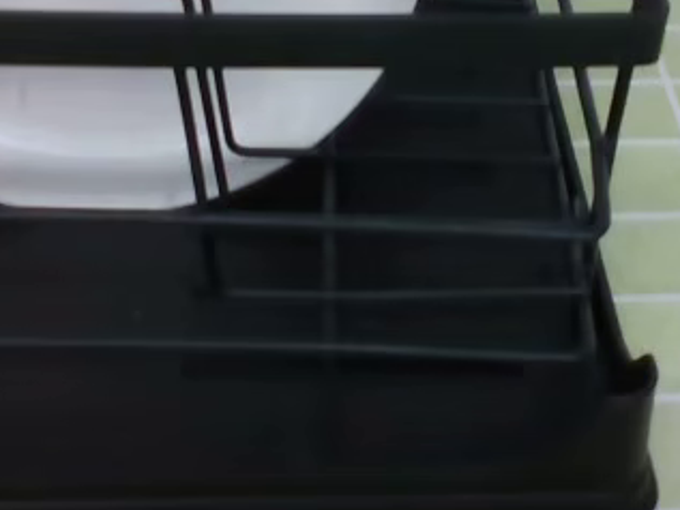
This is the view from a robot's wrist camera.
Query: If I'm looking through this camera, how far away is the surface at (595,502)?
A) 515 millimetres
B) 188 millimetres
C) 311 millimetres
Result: C) 311 millimetres
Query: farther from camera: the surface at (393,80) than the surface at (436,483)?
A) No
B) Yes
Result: B) Yes
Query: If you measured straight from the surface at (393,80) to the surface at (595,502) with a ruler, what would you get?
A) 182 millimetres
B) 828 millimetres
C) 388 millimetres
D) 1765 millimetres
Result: A) 182 millimetres
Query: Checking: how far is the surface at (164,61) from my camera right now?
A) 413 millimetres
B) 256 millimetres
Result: B) 256 millimetres
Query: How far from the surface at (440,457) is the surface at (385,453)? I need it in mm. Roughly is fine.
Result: 14 millimetres
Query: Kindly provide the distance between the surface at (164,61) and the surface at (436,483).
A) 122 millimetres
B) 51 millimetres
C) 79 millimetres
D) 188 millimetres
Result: A) 122 millimetres
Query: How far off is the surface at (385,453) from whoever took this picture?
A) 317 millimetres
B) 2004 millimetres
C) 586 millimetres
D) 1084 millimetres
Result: A) 317 millimetres
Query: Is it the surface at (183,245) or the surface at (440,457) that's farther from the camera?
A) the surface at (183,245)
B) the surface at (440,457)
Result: A) the surface at (183,245)
